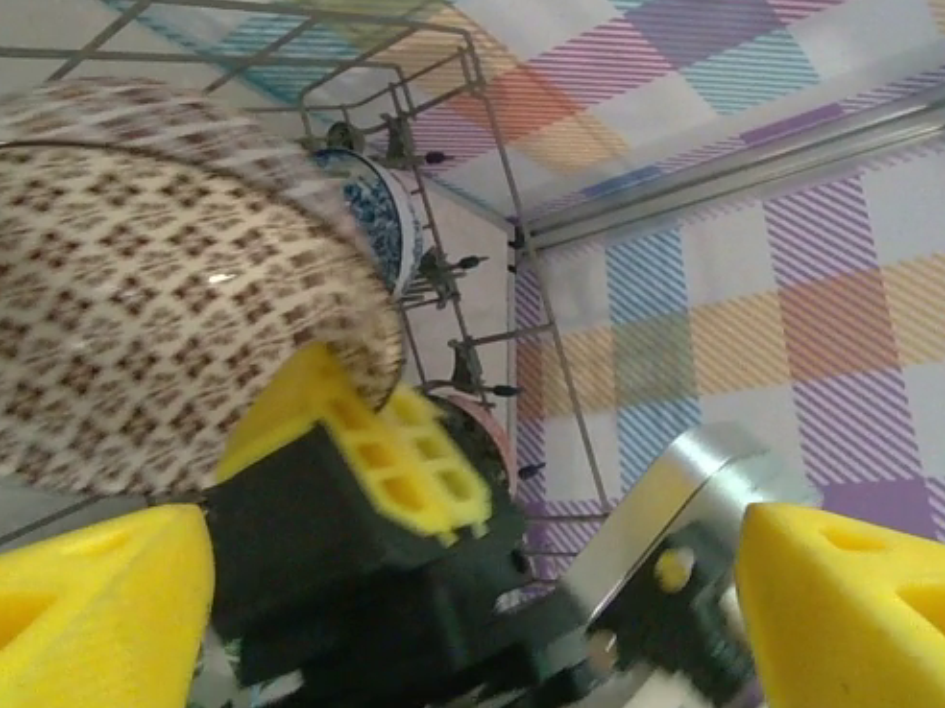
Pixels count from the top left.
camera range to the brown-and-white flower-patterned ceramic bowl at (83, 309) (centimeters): 20
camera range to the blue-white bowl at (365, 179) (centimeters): 51
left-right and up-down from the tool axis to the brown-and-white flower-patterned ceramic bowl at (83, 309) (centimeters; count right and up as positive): -10, -3
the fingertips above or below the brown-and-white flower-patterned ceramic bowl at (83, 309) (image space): below
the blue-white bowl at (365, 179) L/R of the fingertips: left
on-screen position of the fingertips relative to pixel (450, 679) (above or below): above
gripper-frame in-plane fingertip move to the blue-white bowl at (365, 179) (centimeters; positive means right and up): -7, -10
